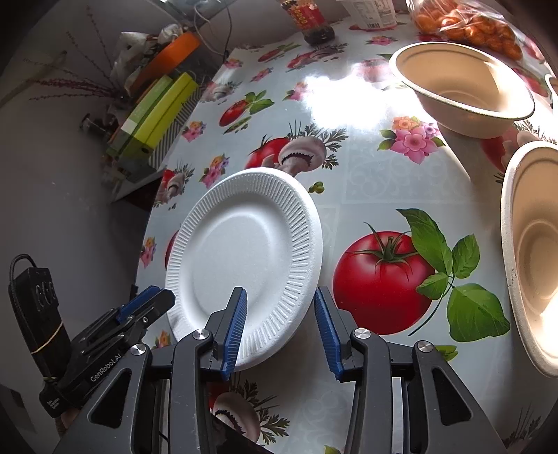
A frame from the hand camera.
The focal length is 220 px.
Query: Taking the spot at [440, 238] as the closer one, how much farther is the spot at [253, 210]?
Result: 7.9 centimetres
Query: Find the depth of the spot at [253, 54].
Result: 43.5 centimetres
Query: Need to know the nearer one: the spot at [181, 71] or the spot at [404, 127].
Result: the spot at [404, 127]
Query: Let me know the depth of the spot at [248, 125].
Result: 28.0 centimetres
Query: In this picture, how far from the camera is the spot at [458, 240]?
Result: 10.2 centimetres
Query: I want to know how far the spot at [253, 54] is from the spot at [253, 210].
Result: 54.7 centimetres
